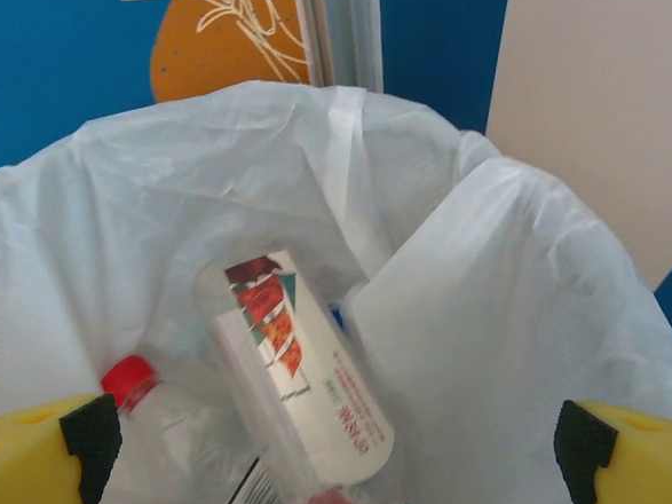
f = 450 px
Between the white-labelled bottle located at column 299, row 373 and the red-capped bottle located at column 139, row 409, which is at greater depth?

the red-capped bottle

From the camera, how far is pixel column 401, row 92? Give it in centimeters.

approximately 29.2 centimeters

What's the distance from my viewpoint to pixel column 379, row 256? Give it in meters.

approximately 0.209 meters

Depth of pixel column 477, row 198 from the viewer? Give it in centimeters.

approximately 15.3 centimeters

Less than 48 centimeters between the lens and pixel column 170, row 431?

yes

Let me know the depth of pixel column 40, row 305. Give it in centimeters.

approximately 20.9 centimeters

